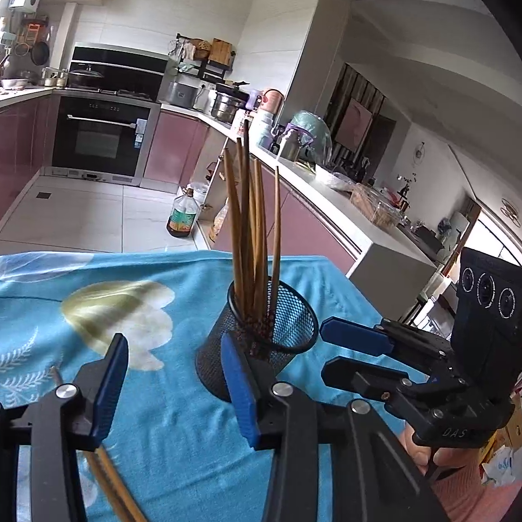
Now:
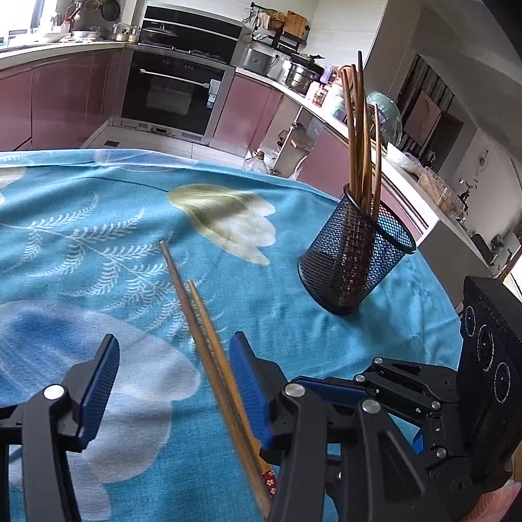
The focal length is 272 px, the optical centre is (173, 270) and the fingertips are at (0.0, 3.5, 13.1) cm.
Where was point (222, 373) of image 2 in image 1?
[114, 485]
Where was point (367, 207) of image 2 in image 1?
[261, 300]
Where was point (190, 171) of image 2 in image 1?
[84, 271]
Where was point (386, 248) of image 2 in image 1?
[272, 354]
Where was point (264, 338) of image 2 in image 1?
[155, 447]
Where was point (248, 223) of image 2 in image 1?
[143, 322]
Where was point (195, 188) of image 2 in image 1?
[89, 290]
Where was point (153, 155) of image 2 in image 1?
[48, 257]
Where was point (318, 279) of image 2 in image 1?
[212, 377]
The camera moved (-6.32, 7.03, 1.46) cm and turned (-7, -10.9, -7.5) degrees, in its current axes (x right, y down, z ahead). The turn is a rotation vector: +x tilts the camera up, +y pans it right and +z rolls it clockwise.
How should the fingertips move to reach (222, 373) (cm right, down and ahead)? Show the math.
In image 1: (114, 485)
Lens distortion: too large to triangulate
Depth by eye ~ 16.2 cm
Right of the camera ~ 3.1 cm
Down from the camera ~ 6.6 cm
From the fingertips = (right, down, depth) - fingertips = (3.1, 6.6, 16.2) - (0.0, 3.5, 13.1) = (3.1, 3.1, 3.1) cm
If I closed now, would that point be between the fingertips? no
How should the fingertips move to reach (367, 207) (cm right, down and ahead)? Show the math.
In image 1: (261, 300)
Lens distortion: too large to triangulate
Depth by eye ~ 20.4 cm
Right of the camera ~ 18.5 cm
Down from the camera ~ -6.0 cm
From the fingertips = (right, down, depth) - fingertips = (18.5, -6.0, 20.4) - (0.0, 3.5, 13.1) = (18.5, -9.5, 7.3) cm
If I closed now, would that point be between the fingertips? no
